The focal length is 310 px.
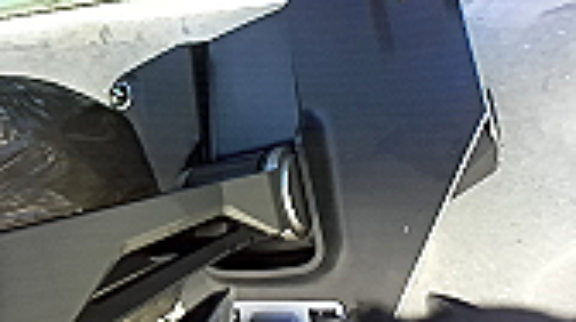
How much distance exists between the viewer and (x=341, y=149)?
1.326 feet

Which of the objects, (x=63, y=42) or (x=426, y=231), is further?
(x=63, y=42)

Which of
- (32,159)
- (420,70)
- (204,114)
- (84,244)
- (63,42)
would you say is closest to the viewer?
(84,244)

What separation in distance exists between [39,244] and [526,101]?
71.9cm

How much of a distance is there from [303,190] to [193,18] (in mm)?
675

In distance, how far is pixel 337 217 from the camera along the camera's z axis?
0.394 metres

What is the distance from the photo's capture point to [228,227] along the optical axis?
310 mm

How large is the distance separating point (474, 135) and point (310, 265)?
0.828 feet

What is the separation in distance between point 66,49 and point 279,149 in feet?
3.488

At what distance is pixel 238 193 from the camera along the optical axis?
0.305 metres

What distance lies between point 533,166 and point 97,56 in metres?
1.201

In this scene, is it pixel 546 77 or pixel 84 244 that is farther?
pixel 546 77

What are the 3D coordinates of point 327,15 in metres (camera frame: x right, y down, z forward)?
(0.056, -0.202, 0.429)

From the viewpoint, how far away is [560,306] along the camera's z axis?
581 millimetres

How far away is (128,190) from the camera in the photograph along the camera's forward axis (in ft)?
1.316

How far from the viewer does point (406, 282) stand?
0.368m

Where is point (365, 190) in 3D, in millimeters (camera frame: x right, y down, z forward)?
(98, 37, 391)

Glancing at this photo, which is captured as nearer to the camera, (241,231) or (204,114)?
(241,231)

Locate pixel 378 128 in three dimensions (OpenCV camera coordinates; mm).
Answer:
(116, -41, 392)

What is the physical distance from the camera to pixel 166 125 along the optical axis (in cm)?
55.8

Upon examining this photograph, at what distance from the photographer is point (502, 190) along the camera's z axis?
1.955 feet

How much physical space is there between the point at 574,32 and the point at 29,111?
81.6cm

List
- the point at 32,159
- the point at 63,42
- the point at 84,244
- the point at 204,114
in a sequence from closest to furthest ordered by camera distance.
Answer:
the point at 84,244 < the point at 32,159 < the point at 204,114 < the point at 63,42
